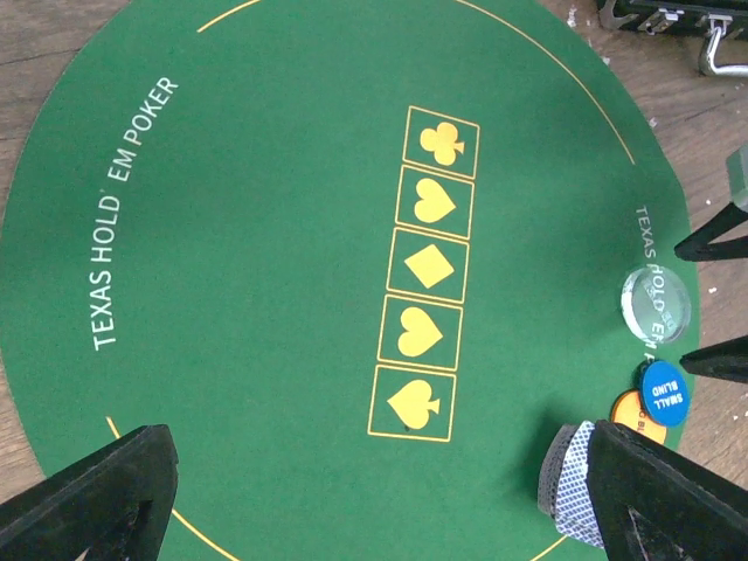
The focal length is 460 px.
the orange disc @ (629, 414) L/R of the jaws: right
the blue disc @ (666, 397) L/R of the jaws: right
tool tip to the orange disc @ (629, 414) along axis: 19.1 centimeters
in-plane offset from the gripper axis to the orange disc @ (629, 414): 18.4 centimeters right, 15.6 centimeters down
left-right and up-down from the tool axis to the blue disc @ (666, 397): 21.7 centimeters right, 15.0 centimeters down
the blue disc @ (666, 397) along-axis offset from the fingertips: 20.3 centimeters
